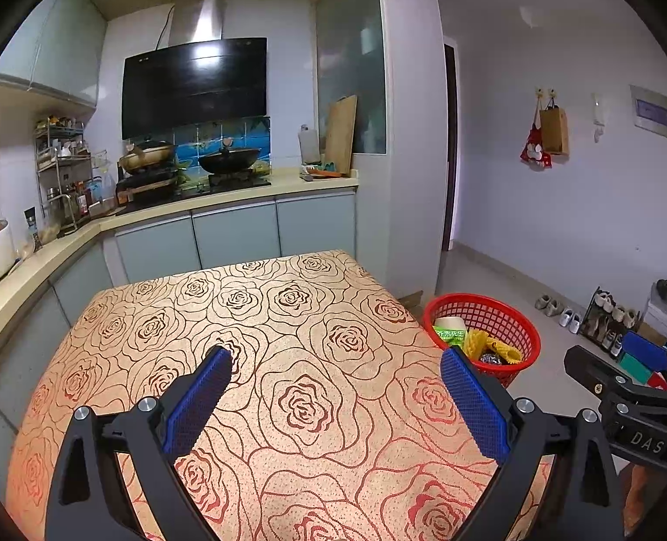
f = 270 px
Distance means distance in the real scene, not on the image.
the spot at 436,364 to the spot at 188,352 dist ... 33 centimetres
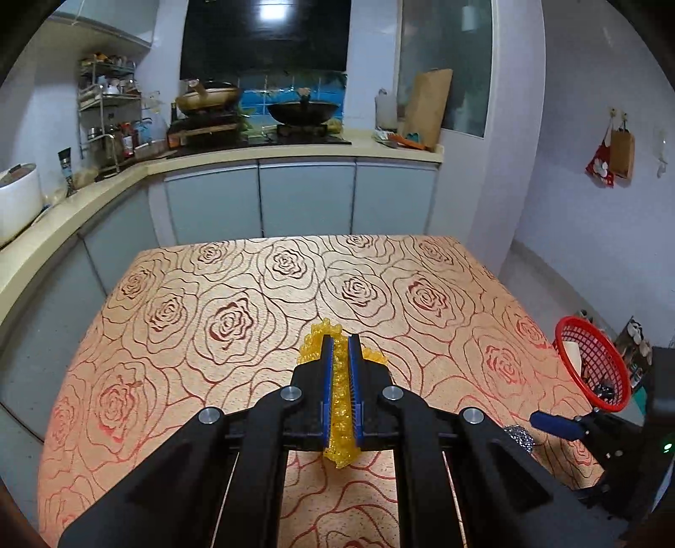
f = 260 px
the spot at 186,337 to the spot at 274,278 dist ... 15 centimetres
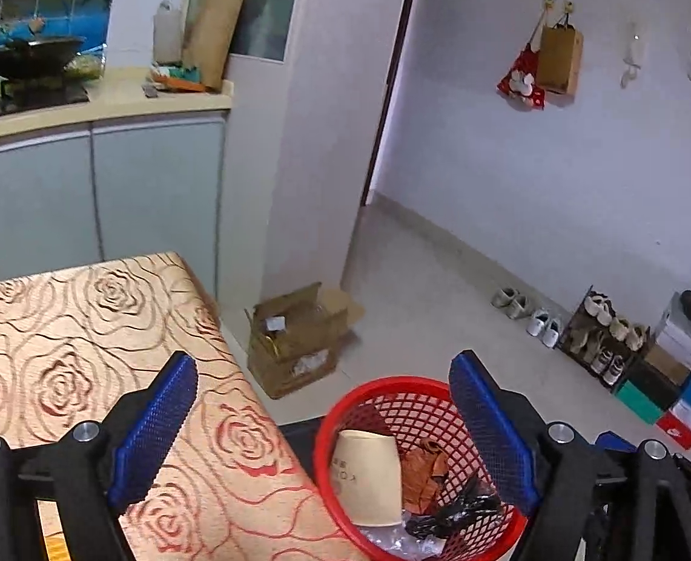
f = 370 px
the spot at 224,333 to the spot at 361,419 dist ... 101 centimetres
